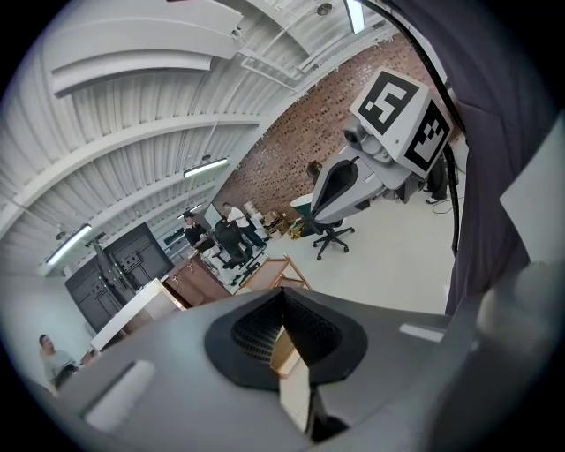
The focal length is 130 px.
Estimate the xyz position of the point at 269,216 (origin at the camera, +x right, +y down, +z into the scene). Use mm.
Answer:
(-383, -219, 3698)

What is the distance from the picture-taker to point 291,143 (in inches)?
105.47

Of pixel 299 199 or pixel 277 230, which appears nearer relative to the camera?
pixel 299 199

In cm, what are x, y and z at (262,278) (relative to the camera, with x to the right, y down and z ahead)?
(-14.2, 37.1, 86.9)

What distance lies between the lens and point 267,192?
3.800 m

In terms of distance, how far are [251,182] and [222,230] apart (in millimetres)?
2340

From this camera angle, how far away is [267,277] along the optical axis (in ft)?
2.754

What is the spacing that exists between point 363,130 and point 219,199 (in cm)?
594.2

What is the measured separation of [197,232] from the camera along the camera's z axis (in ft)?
7.795

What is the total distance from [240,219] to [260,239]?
0.777 meters

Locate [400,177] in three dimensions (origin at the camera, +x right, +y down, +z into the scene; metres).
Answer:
(0.106, -0.042, 0.094)

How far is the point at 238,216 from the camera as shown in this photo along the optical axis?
10.891 feet

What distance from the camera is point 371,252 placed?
1.310m

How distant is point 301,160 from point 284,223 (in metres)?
1.810

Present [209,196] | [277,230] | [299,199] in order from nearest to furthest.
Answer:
[299,199] < [277,230] < [209,196]

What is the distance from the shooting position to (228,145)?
314.7 cm

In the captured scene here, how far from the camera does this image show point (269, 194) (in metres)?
3.793

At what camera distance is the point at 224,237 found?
2003mm

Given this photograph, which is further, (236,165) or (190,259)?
(236,165)

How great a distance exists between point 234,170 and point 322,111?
3.057 metres

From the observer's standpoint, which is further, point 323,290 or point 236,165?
point 236,165

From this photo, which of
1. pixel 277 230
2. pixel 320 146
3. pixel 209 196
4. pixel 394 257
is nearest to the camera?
pixel 394 257

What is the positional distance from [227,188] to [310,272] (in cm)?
430.5
